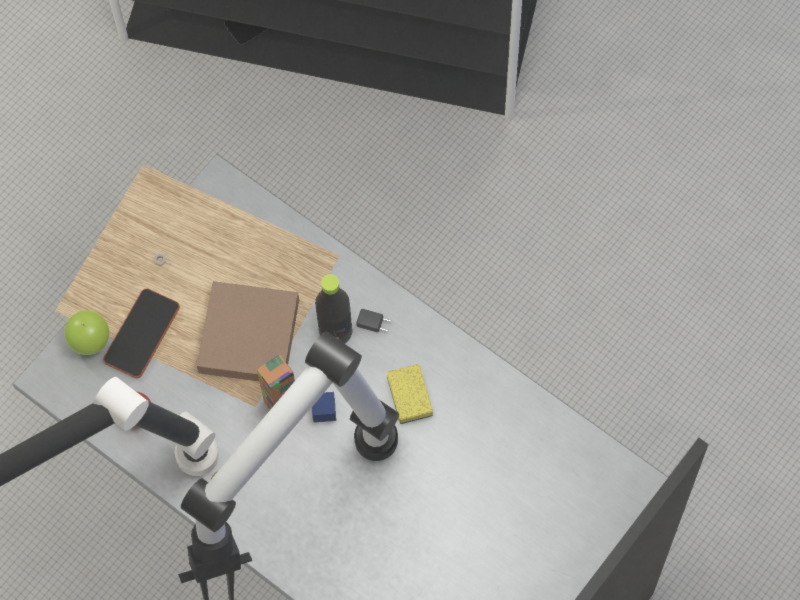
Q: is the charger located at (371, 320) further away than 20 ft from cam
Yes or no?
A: No
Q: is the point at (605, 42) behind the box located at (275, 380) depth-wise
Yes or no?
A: Yes
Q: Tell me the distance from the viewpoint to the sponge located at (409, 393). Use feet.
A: Its depth is about 12.9 ft.
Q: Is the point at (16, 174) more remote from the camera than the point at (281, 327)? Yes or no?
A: Yes
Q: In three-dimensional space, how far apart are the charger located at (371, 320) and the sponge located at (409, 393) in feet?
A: 0.5 ft
